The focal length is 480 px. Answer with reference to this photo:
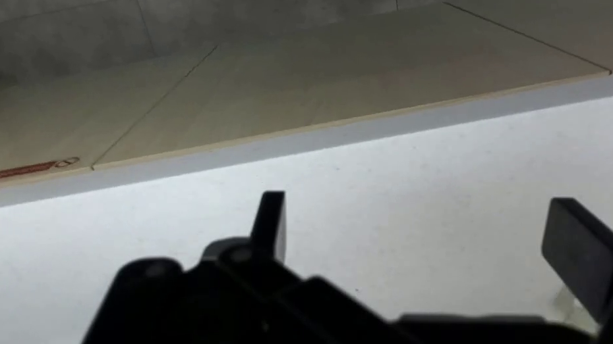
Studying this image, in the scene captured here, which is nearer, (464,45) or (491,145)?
(491,145)

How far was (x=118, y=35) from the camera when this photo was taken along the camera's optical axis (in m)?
1.204

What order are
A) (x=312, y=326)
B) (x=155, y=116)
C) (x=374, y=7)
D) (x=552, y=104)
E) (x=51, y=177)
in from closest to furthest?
(x=312, y=326)
(x=552, y=104)
(x=51, y=177)
(x=155, y=116)
(x=374, y=7)

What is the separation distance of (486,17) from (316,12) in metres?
0.515

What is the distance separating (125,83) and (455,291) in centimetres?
68.4

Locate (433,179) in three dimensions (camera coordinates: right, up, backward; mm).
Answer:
(96, -5, -360)

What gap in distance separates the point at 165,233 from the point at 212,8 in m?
0.909

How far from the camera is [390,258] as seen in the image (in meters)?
0.392

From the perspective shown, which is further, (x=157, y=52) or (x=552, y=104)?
(x=157, y=52)

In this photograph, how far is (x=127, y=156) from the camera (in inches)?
18.22

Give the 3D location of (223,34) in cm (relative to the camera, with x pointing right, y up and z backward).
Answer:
(-20.5, 34.0, -119.4)

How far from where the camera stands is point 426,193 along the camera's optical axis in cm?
36.6

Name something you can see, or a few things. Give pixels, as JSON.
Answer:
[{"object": "towel", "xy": [577, 314]}]

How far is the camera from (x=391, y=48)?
66.9 centimetres

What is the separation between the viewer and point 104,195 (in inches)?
14.67

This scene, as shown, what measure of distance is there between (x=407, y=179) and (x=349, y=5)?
89.0 cm

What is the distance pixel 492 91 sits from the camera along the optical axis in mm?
406

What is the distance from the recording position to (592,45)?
0.477m
